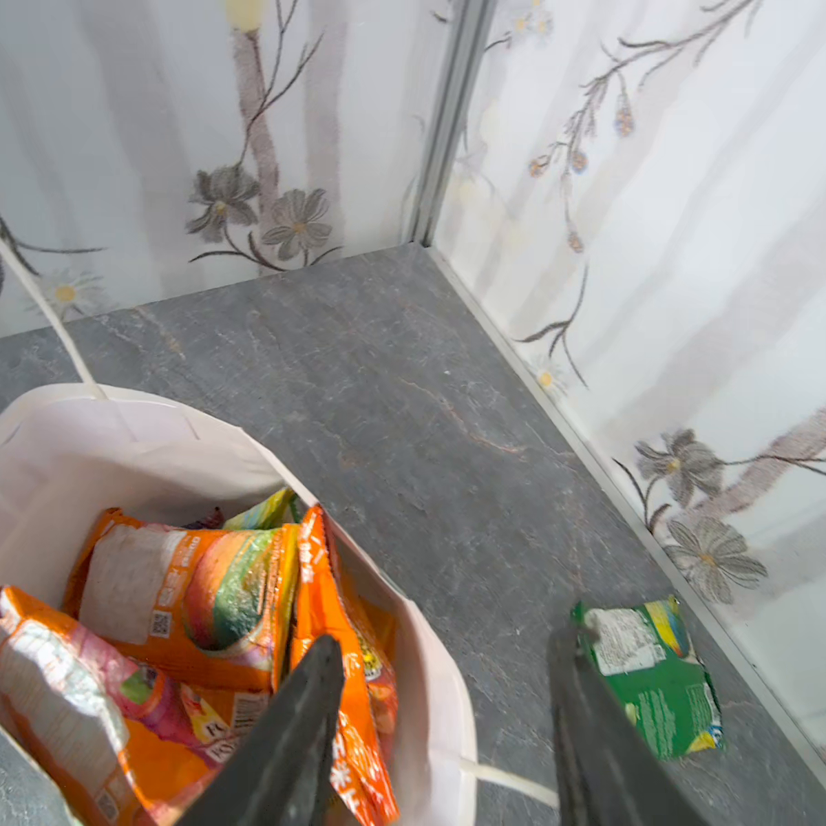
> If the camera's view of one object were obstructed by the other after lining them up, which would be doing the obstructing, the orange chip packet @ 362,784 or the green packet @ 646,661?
the orange chip packet
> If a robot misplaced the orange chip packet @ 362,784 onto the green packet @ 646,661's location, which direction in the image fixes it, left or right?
left
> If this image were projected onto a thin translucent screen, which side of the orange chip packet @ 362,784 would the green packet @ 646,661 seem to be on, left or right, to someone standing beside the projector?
right
